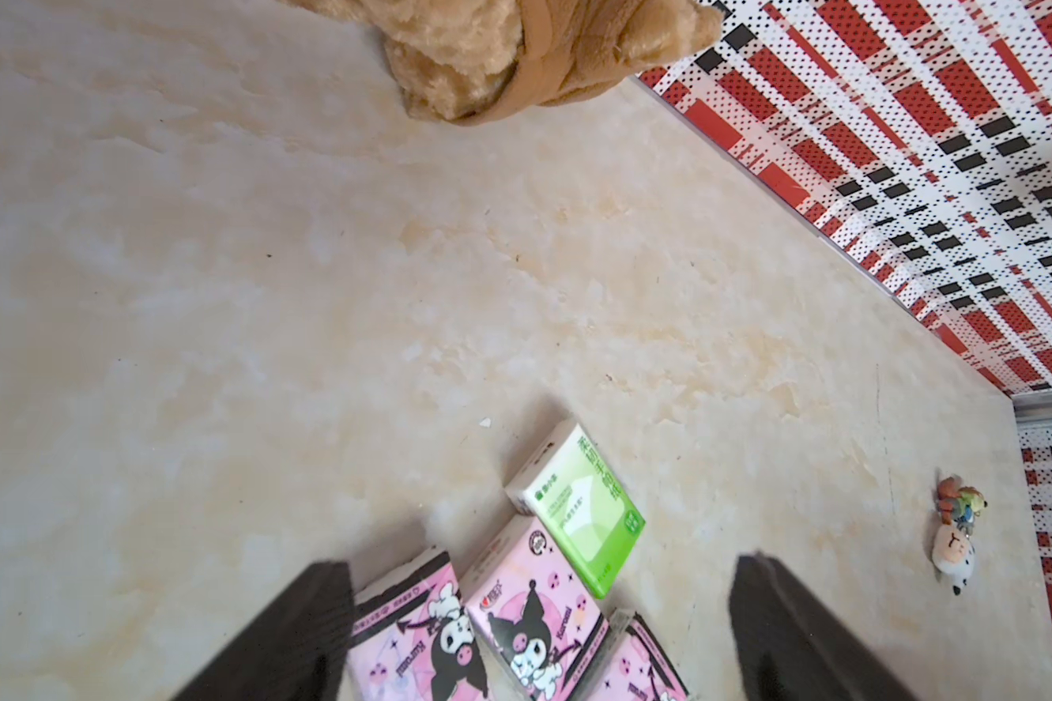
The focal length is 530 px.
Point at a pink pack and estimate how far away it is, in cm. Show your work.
Location: (535, 612)
Opposite edges: (495, 649), (584, 585)
Apparent span = √((584 − 495)² + (649 − 585)²) = 110 px
Actual span ≈ 5.4 cm
Depth = focal length × actual span ÷ apparent span = 530 × 5.4 ÷ 110 = 26.0 cm
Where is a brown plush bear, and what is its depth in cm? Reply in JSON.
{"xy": [519, 16], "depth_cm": 26.9}
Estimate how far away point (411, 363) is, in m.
0.29
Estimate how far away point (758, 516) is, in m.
0.41
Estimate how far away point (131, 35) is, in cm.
26.2
